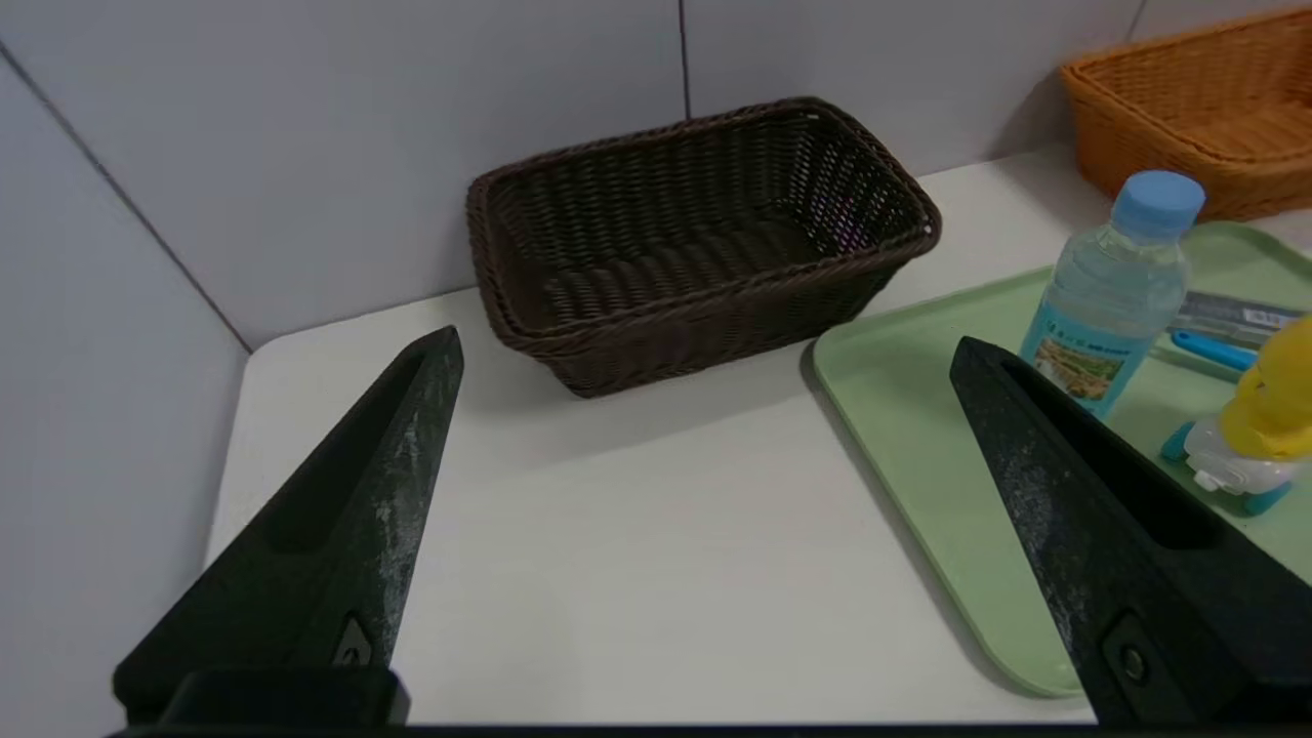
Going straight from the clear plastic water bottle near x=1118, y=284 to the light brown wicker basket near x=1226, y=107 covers 18.4 in.
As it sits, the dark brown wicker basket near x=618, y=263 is 4.0 in tall.
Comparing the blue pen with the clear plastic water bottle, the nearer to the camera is the clear plastic water bottle.
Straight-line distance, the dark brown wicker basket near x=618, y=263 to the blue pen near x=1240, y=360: 17.3 in.
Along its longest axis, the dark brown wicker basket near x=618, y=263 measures 11.7 in.
